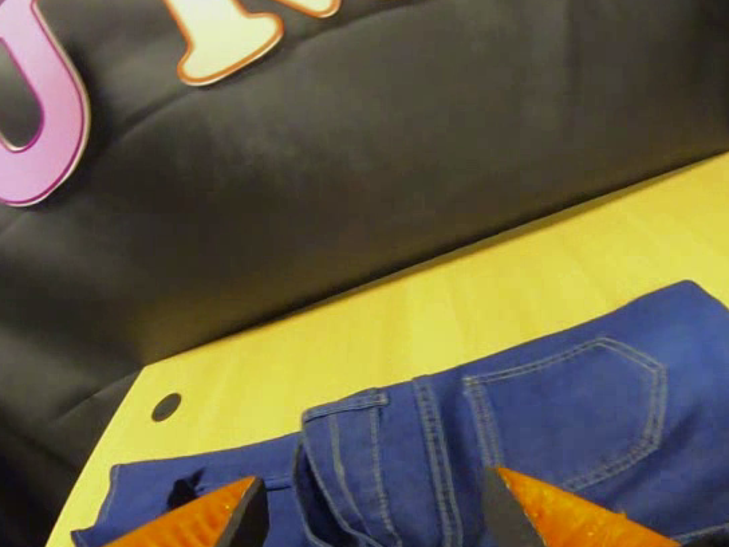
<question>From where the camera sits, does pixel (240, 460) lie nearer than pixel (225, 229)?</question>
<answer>Yes</answer>
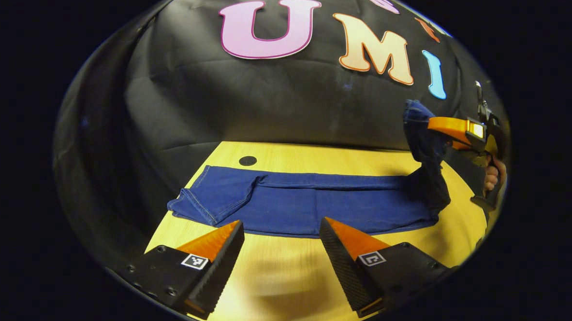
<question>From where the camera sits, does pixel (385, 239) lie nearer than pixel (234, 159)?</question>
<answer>Yes</answer>
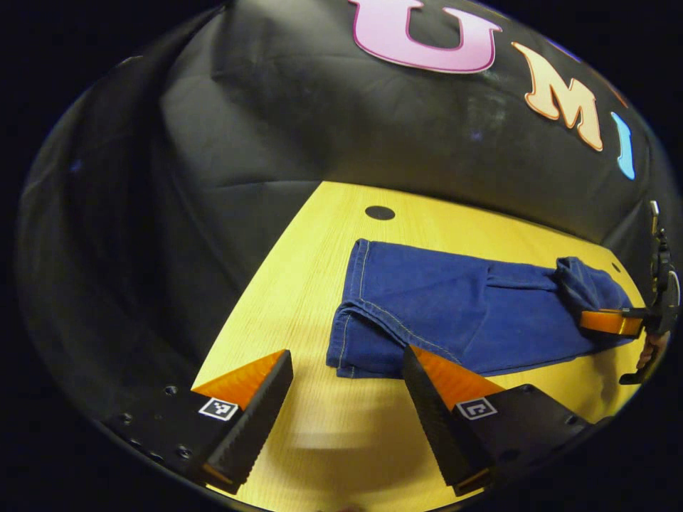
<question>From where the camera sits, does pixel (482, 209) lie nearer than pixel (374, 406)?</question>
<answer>No</answer>
